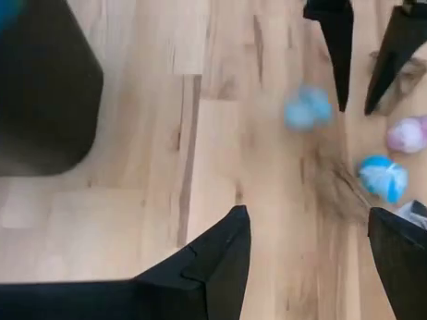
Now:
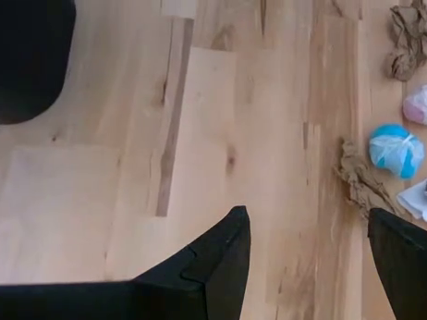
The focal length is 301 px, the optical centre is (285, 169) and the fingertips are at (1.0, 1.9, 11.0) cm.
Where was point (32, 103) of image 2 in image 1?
[68, 153]
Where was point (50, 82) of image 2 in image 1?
[81, 135]
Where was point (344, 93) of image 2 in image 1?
[334, 131]
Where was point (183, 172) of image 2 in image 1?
[198, 208]
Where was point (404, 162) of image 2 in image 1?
[388, 189]
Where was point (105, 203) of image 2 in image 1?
[134, 237]
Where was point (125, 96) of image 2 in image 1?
[146, 146]
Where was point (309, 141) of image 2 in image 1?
[305, 174]
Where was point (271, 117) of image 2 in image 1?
[271, 156]
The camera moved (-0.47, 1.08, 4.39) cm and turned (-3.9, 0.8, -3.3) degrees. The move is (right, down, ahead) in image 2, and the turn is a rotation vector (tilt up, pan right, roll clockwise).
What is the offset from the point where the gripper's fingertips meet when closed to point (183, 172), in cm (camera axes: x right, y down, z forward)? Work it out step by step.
In image 1: (198, 208)
Lens distortion: small
With the camera's turn undone = (198, 208) rotated by (3.9, -0.8, 3.3) degrees = (192, 182)
Shift in y = 182 - 172 = 10 px
Pixels from centre = 182 - 169 = 13 px
Depth = (focal length * move down - pixels from centre * move ahead) / shift = (301 * 1.08 - 13 * 4.39) / 10 = (325.08 - 57.07) / 10 = 268.01 / 10 = 26.8 cm
Right of the camera = (x - centre x) * depth / focal length = (183 - 285) * 26.8 / 301 = -9.1 cm
Down from the camera = (y - centre y) * depth / focal length = (172 - 169) * 26.8 / 301 = 0.3 cm
From the fingertips = (right, down, depth) - fingertips = (-9.1, 0.3, 26.8) - (1.0, 1.9, 11.0) = (-10.1, -1.6, 15.8) cm
Would closing now pinch that exact spot? no
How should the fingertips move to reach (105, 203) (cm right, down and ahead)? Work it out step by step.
In image 1: (134, 237)
Lens distortion: small
With the camera's turn undone = (134, 237) rotated by (3.9, -0.8, 3.3) degrees = (127, 207)
Shift in x = 127 - 105 = 22 px
Pixels from centre = 127 - 285 = -158 px
Depth = (focal length * move right - pixels from centre * move ahead) / shift = (301 * (-0.47) - (-158) * 4.39) / 22 = (-141.47 - (-693.62)) / 22 = 552.15 / 22 = 25.1 cm
Right of the camera ~ -15.2 cm
Down from the camera ~ 2.8 cm
From the fingertips = (right, down, depth) - fingertips = (-15.2, 2.8, 25.1) - (1.0, 1.9, 11.0) = (-16.2, 0.9, 14.1) cm
Would closing now pinch that exact spot? no
